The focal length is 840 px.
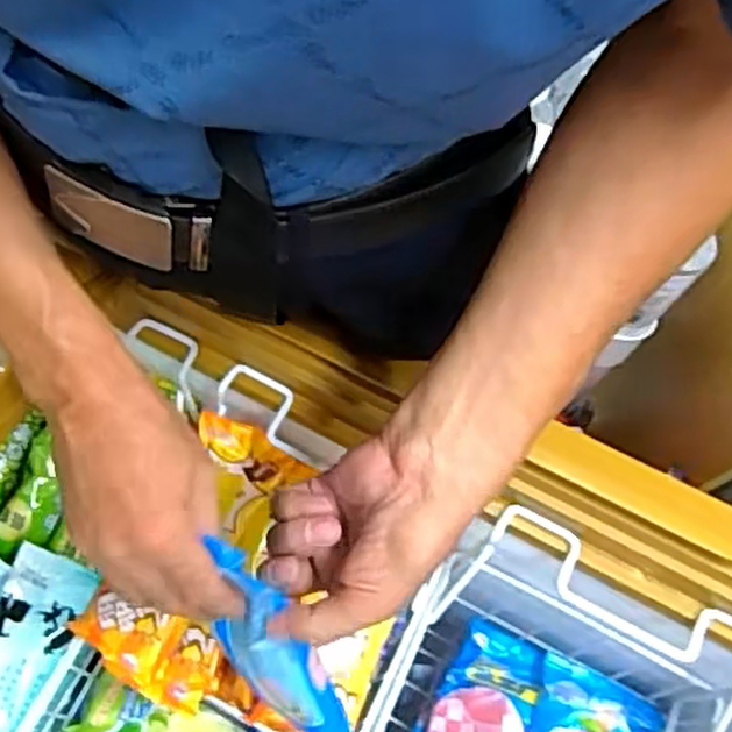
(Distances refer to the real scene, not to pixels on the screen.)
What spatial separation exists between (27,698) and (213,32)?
49.8cm

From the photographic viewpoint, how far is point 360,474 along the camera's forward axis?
1.444 feet

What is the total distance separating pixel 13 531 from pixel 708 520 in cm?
51.0

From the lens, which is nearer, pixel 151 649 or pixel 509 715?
pixel 151 649

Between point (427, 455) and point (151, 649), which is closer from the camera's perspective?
point (427, 455)

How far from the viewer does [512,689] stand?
0.729m

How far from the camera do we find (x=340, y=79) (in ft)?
0.899

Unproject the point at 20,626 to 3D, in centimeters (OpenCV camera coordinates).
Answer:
(-25.1, 19.0, 58.2)

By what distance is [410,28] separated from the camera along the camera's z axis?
0.251m

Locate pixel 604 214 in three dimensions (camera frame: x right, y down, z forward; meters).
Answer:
(0.104, -0.068, 0.392)

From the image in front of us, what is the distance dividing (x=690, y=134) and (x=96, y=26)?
24.8cm

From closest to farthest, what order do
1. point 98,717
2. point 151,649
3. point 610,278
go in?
point 610,278 → point 151,649 → point 98,717

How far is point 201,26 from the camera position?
0.868 feet

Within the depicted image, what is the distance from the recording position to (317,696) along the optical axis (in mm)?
484

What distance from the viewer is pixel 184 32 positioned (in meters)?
0.269

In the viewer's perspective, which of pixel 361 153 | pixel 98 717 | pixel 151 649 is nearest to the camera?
pixel 361 153

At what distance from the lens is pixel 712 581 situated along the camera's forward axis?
579 mm

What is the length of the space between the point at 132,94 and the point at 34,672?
17.79 inches

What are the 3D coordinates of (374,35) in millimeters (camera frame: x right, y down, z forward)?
(2, -99, 252)

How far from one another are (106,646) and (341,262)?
0.325m

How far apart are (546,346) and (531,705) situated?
0.423m

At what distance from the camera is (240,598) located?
1.463 ft

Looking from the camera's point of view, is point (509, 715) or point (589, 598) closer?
point (589, 598)
